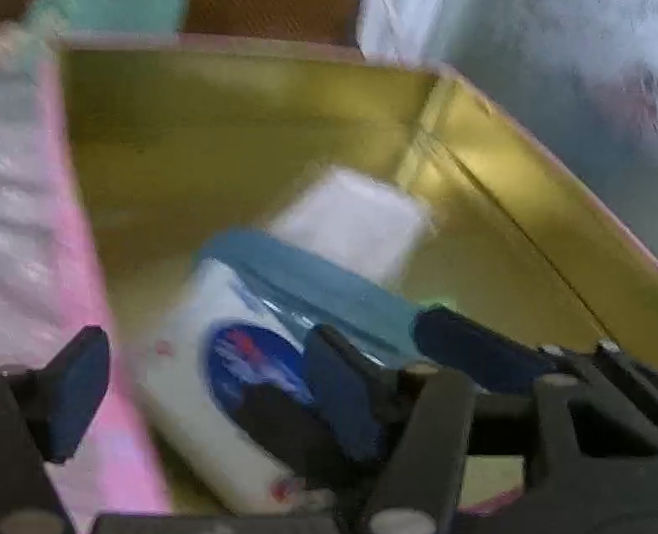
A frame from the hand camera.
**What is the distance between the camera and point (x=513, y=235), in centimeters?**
~42.6 centimeters

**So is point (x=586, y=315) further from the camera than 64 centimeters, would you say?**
no

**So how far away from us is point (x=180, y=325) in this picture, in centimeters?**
~23.2 centimeters

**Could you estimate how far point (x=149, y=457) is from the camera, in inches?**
~6.1 inches

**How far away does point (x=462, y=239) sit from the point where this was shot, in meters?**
~0.414 meters

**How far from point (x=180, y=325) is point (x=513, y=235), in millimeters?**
~271 millimeters

